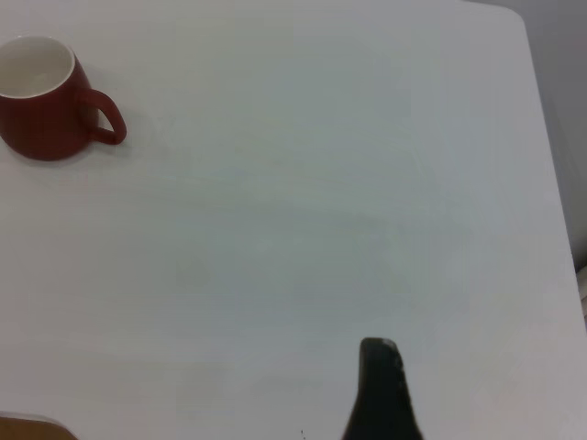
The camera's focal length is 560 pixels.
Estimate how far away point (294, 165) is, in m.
0.58
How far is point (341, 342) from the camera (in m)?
0.48
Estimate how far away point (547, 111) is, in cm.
78.5
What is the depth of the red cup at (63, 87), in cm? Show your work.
Real span: about 10.6 cm
Edge pixels: (63, 44), (63, 158)
Span in pixels = 158 - 44 = 114 px
Depth = focal length * real span / span in pixels = 560 * 10.6 / 114 = 52.1 cm
